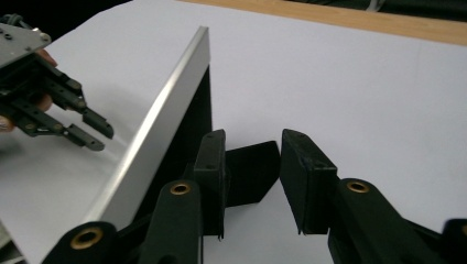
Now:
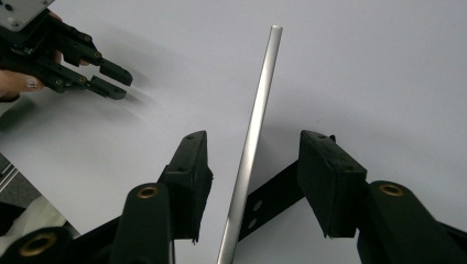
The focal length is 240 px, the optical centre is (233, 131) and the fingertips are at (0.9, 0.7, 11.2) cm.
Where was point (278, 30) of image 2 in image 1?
[203, 28]
